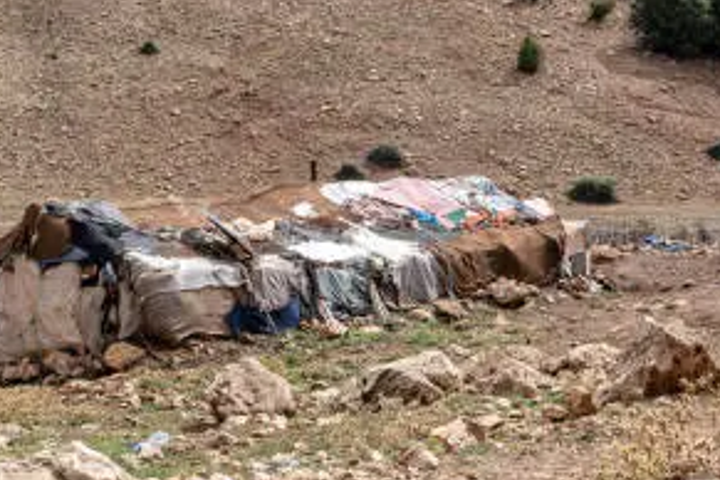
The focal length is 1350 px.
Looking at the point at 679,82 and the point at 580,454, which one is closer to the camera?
the point at 580,454

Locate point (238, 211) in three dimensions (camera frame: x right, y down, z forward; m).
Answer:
(-1.81, -0.43, 20.12)

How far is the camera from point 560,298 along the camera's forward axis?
20.8 m

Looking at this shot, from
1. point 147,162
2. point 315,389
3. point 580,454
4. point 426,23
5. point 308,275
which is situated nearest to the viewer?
point 580,454

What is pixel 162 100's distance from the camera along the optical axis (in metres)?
40.5

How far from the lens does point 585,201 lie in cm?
3635

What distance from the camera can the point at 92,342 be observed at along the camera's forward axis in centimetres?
1721

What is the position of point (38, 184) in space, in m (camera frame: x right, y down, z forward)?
(-8.72, -1.51, 36.41)

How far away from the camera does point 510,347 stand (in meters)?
16.8

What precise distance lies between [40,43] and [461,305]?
90.4ft

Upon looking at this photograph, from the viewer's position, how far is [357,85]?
41358 millimetres

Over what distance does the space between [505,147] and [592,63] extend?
6277 millimetres

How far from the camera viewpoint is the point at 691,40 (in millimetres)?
44220

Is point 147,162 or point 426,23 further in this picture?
point 426,23

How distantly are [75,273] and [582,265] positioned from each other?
348 inches

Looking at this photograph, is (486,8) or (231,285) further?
(486,8)

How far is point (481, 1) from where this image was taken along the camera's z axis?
46.0m

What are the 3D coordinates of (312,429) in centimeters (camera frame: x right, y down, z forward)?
(-45, 180, 1287)

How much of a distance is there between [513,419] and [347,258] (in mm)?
6662

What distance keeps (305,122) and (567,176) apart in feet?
25.8

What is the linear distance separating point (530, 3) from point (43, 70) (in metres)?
16.5

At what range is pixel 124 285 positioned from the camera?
17067 millimetres

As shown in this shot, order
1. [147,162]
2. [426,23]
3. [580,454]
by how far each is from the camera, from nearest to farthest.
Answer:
[580,454] < [147,162] < [426,23]
